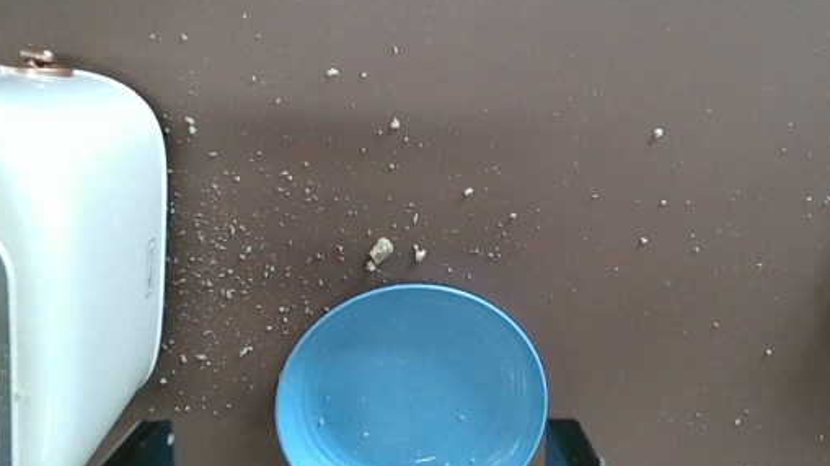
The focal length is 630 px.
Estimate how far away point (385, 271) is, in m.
0.45
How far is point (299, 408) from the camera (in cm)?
46.0
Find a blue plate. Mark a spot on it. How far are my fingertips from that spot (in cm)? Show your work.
Where the fingertips would meet: pixel (362, 432), depth ≈ 16.4 cm
Blue plate: pixel (413, 403), depth ≈ 47.5 cm
Ahead = object depth - fingertip depth = 47.5 - 16.4 = 31.1 cm
Right of the fingertips ≈ 1.9 cm
Down from the fingertips ≈ 9.5 cm
Straight-line distance = sqrt(ahead^2 + right^2 + down^2) = sqrt(31.1^2 + 1.9^2 + 9.5^2) = 32.6 cm
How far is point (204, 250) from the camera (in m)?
0.44
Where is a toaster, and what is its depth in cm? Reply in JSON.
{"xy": [15, 285], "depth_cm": 27.1}
